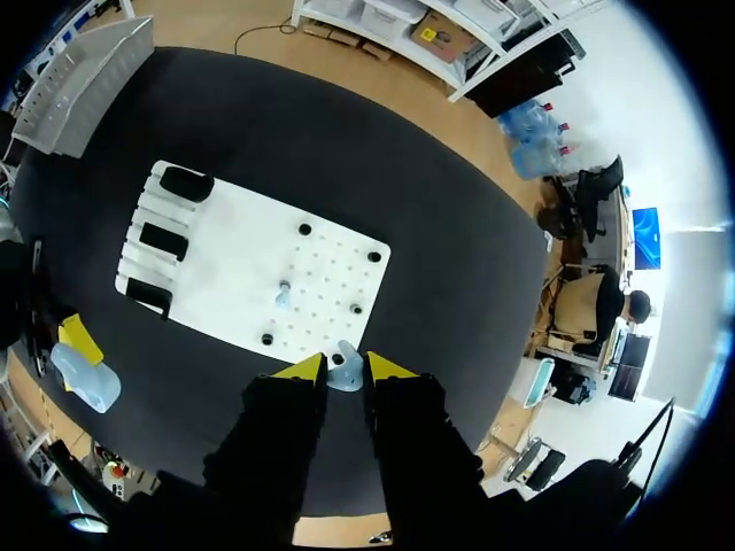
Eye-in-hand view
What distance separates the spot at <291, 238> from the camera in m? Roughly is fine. 0.24
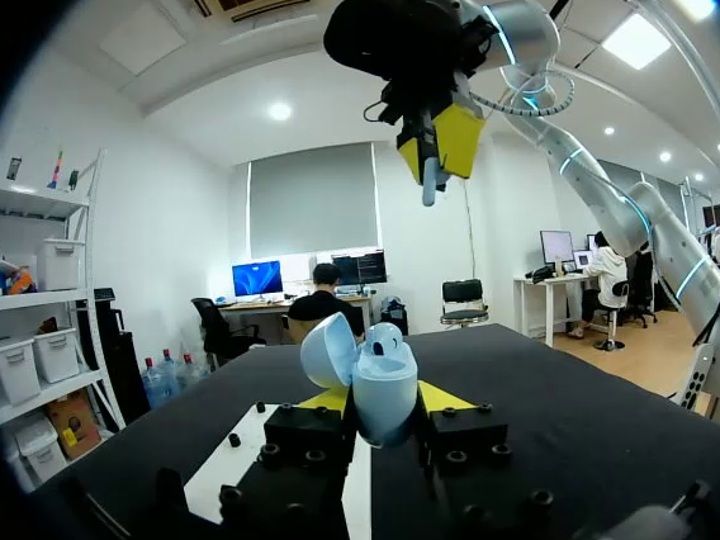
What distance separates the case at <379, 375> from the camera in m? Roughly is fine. 0.08
